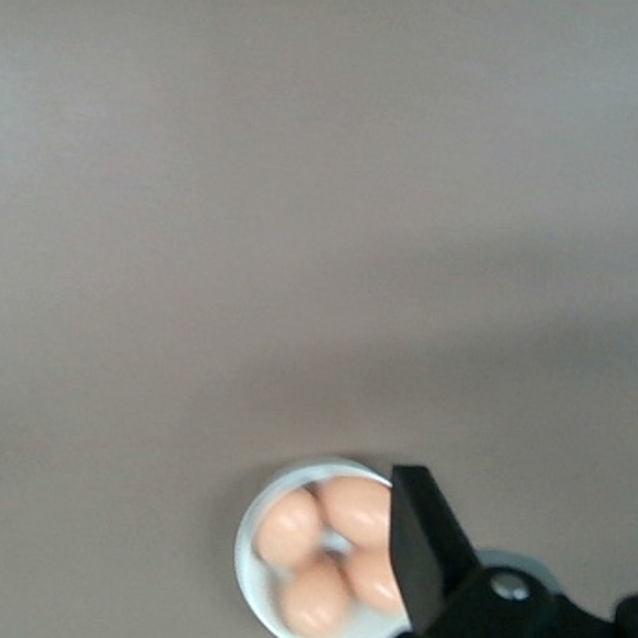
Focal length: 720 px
move to the round white bowl at pixel x=253, y=588 in tool frame (cm): right: 2.6, down: 20.1 and forward: 25.9
